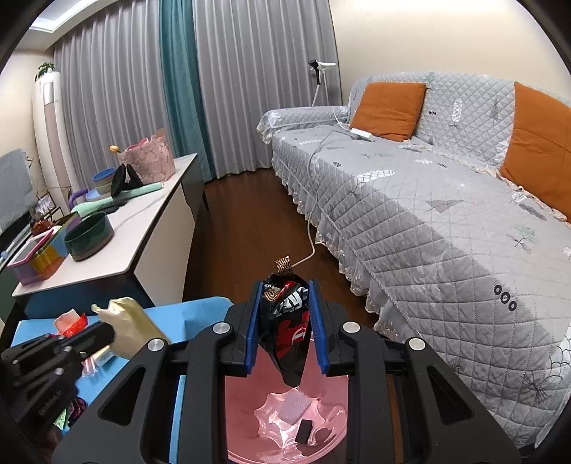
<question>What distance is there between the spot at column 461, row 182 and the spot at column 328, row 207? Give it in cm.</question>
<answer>45.5 cm or so.</answer>
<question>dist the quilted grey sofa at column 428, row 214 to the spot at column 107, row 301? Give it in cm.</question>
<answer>Just about 65.0 cm.</answer>
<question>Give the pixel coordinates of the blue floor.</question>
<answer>I can't answer that: there isn't a blue floor in the photo.</answer>
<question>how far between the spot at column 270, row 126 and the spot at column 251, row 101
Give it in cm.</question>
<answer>Best guess: 60.5 cm.</answer>
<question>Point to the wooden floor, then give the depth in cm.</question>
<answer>column 246, row 228, 121.2 cm</answer>
